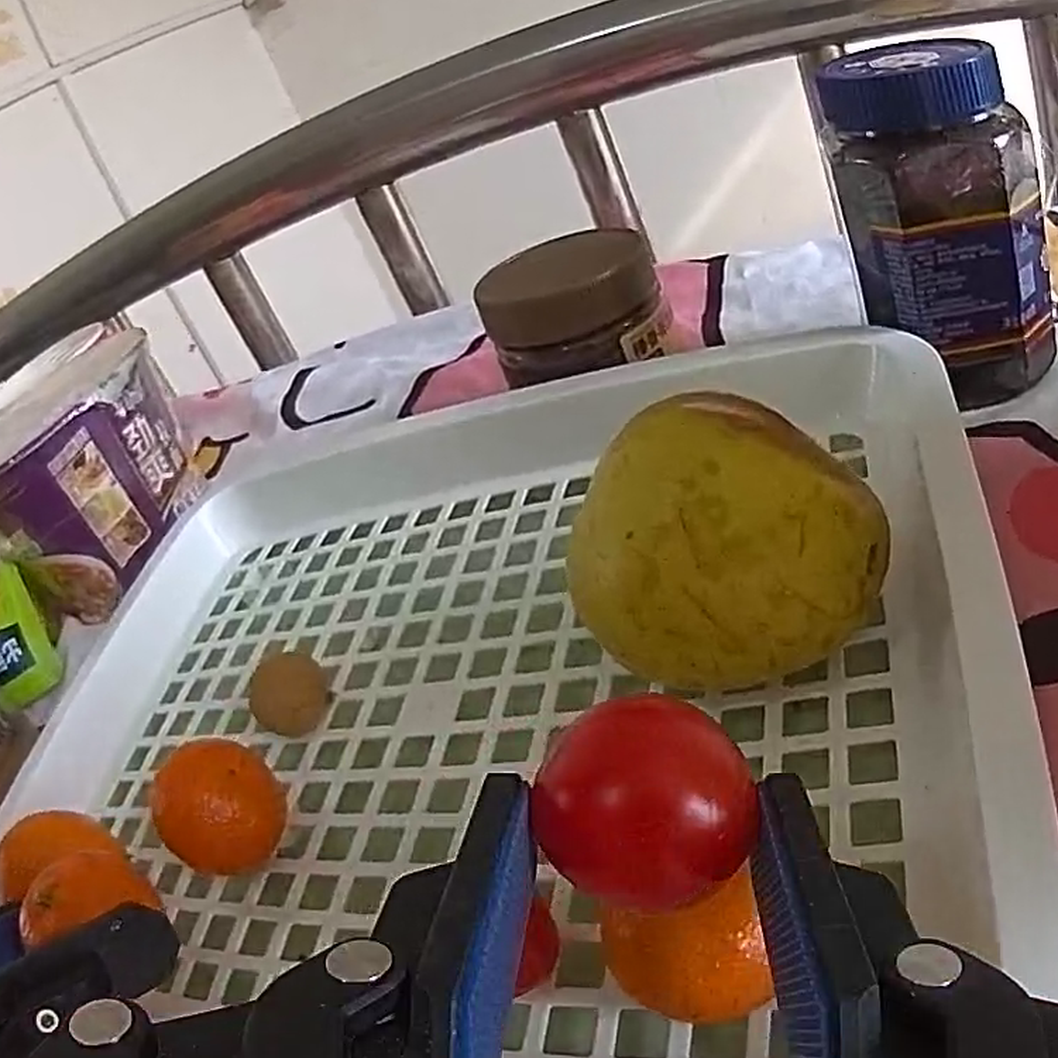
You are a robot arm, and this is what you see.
* **the red tomato at (642, 801) width estimate:** 2.9 centimeters
* **the red tomato at (642, 801) compared to the tray at (399, 553), nearer:** the red tomato
* **point-to-point distance the tray at (399, 553)–the red tomato at (642, 801):** 22.2 centimeters
